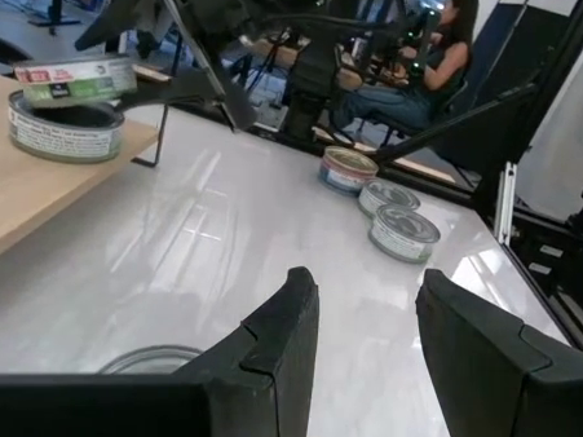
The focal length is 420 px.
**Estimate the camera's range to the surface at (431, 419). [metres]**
0.317

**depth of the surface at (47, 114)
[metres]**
0.375

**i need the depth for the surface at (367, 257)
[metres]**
0.506

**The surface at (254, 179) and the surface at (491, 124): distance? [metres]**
0.471

